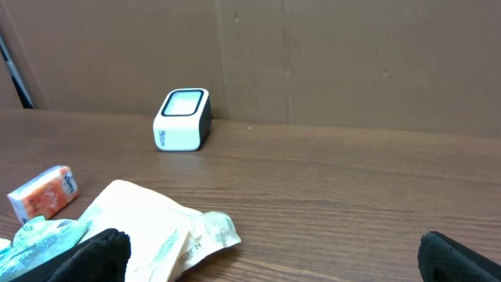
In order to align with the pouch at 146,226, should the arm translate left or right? Left.
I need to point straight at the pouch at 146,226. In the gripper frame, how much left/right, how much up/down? Left: 15.0 cm / down: 15.5 cm.
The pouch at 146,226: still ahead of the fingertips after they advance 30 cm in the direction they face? No.
